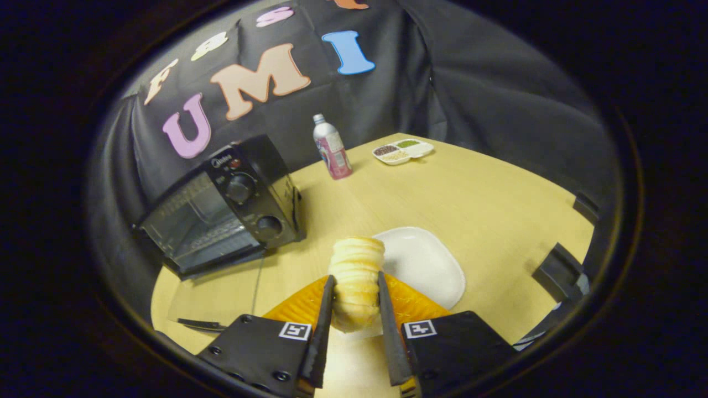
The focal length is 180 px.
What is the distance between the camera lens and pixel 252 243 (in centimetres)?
26.4

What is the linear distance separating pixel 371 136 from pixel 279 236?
0.62 m

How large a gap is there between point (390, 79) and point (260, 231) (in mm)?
780

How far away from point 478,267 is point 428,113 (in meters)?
0.84

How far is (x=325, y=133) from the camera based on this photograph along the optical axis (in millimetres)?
408

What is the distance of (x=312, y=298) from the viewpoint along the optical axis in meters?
0.10

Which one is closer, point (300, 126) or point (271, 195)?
point (271, 195)

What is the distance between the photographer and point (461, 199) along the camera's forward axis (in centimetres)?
27.5

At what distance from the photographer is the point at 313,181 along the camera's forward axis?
49.9cm

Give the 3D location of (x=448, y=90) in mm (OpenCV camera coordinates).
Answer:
(395, -582, 557)

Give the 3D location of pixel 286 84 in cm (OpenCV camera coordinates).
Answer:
(-26.6, -51.6, 48.3)

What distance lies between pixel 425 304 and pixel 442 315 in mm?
17

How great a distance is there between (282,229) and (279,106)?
57.3 centimetres

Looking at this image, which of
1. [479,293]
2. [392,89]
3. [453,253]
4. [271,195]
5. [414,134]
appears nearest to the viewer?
[479,293]

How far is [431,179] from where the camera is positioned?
0.35 m

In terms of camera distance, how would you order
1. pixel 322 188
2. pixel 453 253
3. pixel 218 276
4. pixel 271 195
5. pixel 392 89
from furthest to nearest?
pixel 392 89 → pixel 322 188 → pixel 218 276 → pixel 271 195 → pixel 453 253

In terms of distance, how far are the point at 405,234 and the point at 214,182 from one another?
271 millimetres

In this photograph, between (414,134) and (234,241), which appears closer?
(234,241)

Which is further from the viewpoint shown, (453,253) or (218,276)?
(218,276)

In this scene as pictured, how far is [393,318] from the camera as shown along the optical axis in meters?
0.08

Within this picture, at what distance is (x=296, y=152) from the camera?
2.145 ft

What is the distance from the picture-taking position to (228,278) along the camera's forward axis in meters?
0.24

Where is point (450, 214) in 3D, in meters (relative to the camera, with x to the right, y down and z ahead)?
(0.142, 0.015, 0.255)
